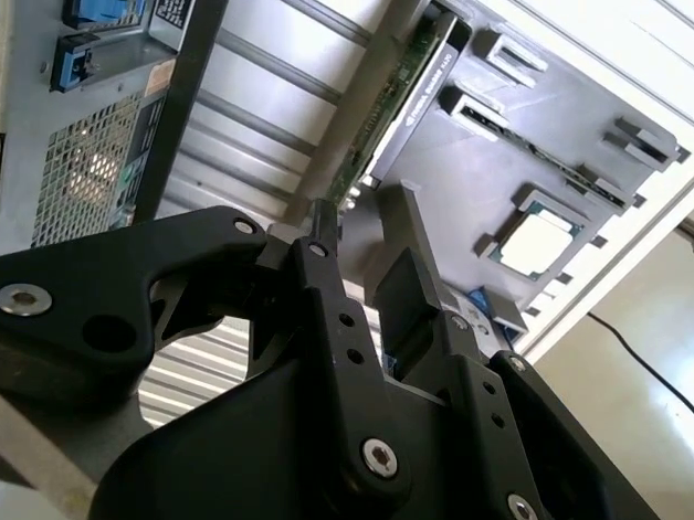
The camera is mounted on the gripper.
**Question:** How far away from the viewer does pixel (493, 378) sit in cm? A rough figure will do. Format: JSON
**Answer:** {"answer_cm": 10}

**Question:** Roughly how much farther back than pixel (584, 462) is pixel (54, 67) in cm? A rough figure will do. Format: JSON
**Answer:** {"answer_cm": 5}

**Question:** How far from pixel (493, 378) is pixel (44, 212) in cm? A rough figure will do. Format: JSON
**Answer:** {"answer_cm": 18}

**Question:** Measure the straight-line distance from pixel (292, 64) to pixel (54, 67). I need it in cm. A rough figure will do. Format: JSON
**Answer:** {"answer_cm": 16}

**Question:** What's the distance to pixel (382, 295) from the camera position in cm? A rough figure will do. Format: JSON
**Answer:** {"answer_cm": 15}

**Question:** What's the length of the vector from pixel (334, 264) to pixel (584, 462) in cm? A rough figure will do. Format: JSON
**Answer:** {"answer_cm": 7}

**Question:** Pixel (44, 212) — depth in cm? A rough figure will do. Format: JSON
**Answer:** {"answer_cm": 17}

